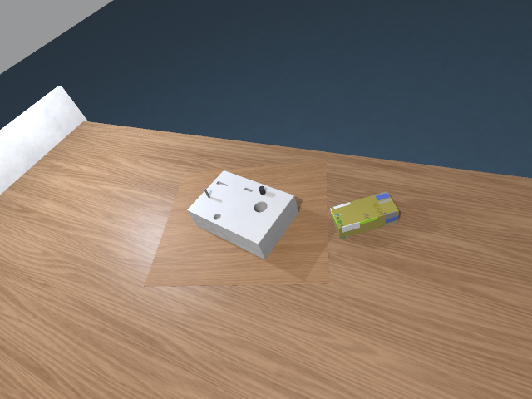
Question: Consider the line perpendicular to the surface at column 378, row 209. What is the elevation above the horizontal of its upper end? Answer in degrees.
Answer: 90 deg

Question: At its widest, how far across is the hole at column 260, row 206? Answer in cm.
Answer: 2.5cm

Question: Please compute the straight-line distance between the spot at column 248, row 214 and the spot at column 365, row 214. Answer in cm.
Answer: 19.9cm

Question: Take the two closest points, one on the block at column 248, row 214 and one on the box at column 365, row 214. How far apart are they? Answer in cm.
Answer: 6.3cm

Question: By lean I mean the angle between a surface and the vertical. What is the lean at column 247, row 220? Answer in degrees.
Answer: 90 deg

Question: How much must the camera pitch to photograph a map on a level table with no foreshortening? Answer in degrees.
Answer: 43 deg

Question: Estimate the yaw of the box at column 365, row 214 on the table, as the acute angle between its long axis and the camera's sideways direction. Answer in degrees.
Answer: 11 deg

